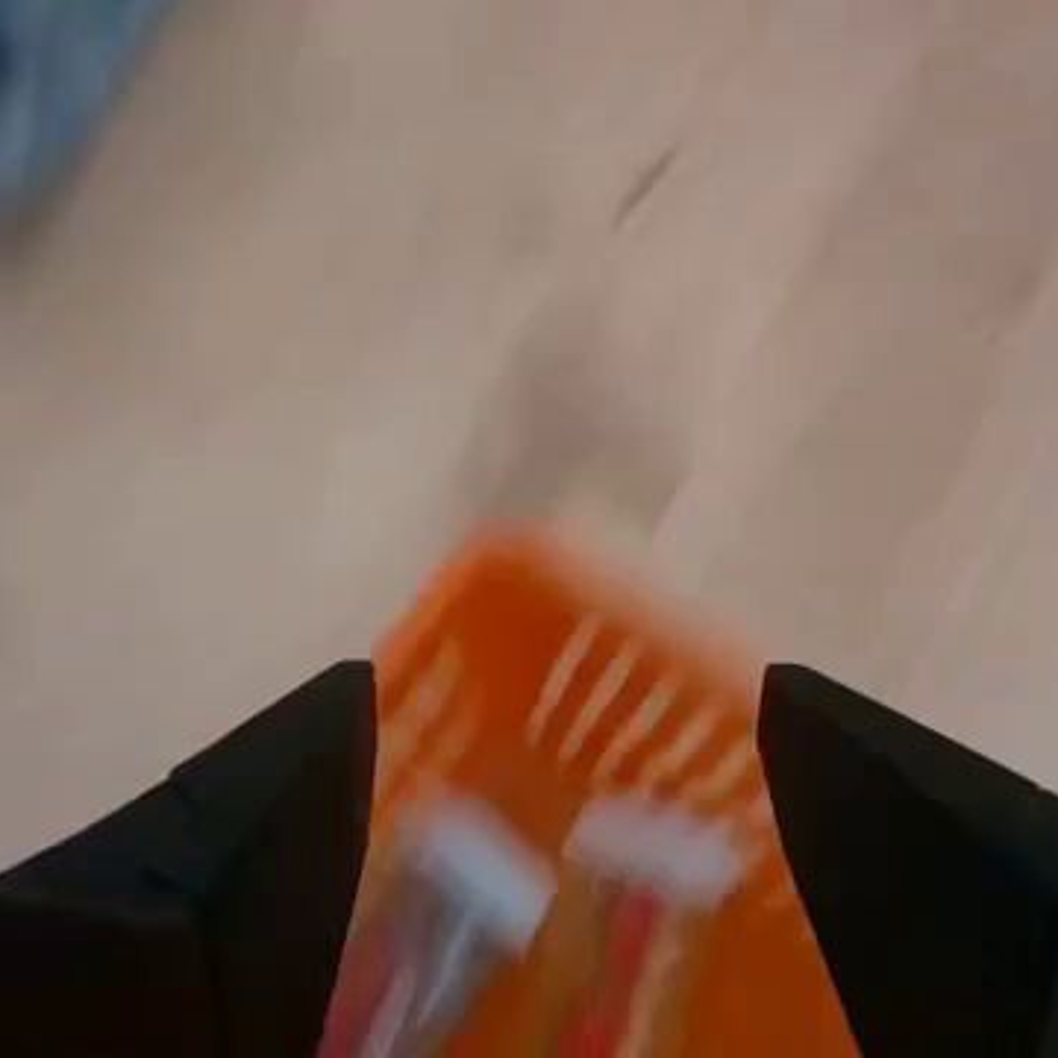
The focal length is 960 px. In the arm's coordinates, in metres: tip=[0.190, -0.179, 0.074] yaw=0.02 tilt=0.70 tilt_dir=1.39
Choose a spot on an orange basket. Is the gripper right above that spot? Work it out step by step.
Orange basket: at (568, 794)
Where the gripper would land: (457, 775)
Offset right in the picture ≈ 0.022 m
Offset up in the picture ≈ -0.003 m
Picture right, in the arm's axes = (cos(yaw), sin(yaw)) = (cos(0.02), sin(0.02)) = (1.000, 0.020)
Picture up, in the arm's axes = (-sin(yaw), cos(yaw)) = (-0.020, 1.000)
Move = offset right × picture right + offset up × picture up = 0.022 × (1.000, 0.020) + (-0.003) × (-0.020, 1.000) = (0.022, -0.003) m
Goal = tip + move = (0.190, -0.179) + (0.022, -0.003) = (0.212, -0.182) m
Distance to move = √(0.022² + (-0.003)²) = 0.022 m
Lined up (within 0.02 m)? 0.022 ≥ 0.02, so no
